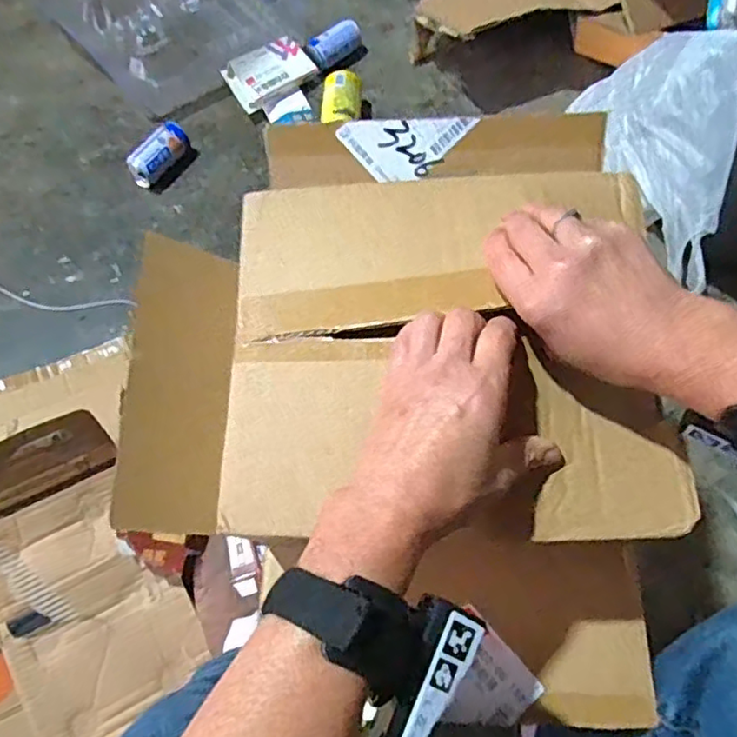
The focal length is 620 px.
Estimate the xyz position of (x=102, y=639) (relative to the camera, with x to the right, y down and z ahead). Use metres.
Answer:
(-0.287, 0.292, 0.671)

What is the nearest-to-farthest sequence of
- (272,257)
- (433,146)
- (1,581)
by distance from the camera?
(272,257), (433,146), (1,581)

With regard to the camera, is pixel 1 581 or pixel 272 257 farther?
pixel 1 581

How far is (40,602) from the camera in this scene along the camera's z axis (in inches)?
26.56

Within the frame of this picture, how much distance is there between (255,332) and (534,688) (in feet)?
1.028

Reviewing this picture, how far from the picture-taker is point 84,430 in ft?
2.159

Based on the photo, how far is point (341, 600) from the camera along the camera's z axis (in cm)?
24.9

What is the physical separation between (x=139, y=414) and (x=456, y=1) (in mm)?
1003

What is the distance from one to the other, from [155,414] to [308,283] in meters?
0.153

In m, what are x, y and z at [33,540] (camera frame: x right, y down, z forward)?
(-0.366, 0.187, 0.680)

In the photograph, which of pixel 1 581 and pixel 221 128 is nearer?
pixel 1 581

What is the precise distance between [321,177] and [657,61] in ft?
2.295

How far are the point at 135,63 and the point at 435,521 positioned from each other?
1.120 metres

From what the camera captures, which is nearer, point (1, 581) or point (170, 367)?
point (170, 367)

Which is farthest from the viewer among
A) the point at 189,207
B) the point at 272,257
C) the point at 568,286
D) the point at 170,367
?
the point at 189,207

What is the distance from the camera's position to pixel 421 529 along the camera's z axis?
284 mm

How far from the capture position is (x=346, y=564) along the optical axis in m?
0.266

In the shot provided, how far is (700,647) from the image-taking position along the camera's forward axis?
389 mm

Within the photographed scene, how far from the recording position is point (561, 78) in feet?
4.075

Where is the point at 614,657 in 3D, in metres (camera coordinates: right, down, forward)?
(0.173, 0.203, 0.438)

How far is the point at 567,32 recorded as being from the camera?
1.183 metres

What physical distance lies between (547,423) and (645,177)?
29.46 inches

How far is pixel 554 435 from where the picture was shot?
37.1cm
